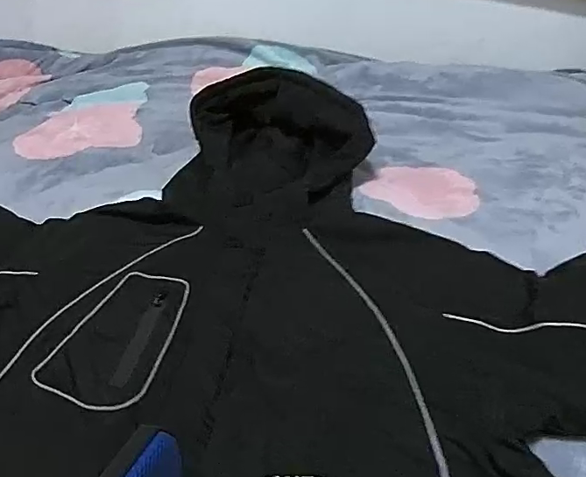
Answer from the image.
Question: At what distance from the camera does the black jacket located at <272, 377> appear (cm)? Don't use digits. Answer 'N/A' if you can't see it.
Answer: forty-two centimetres

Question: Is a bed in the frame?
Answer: yes

